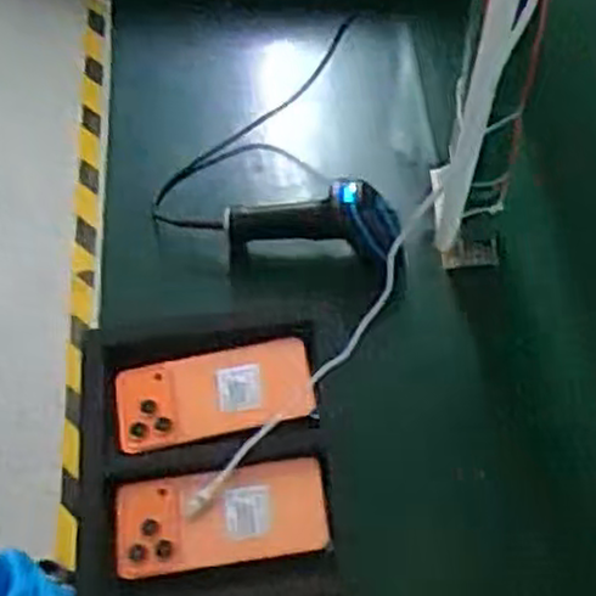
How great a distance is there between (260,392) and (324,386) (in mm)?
56

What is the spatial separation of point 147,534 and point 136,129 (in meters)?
0.53

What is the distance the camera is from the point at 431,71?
43.23 inches

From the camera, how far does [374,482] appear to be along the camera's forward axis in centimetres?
72.6

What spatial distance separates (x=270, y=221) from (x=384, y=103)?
0.27m

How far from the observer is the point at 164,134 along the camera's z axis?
3.440 feet

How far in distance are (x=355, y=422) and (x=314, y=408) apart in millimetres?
37

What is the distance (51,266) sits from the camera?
1.84 meters

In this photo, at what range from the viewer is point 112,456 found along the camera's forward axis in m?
0.75

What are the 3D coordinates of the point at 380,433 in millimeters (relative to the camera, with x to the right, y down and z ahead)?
(69, 113, 749)

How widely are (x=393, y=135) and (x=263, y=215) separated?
0.756 feet

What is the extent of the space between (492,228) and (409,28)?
34.8 centimetres

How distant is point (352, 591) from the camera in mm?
686

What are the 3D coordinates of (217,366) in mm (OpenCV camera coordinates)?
(-70, 59, 786)

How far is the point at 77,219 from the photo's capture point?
191.5 centimetres

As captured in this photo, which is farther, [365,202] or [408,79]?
[408,79]

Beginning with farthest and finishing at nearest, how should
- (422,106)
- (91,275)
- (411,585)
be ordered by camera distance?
(91,275), (422,106), (411,585)

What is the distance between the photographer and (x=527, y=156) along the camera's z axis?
2.627 ft

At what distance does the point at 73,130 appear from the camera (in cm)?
204.2

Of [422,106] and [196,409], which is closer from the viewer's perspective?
[196,409]

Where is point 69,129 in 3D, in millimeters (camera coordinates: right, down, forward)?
(-513, -380, 2049)

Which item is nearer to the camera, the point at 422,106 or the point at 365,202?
the point at 365,202

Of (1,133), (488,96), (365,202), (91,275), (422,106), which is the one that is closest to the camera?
(488,96)
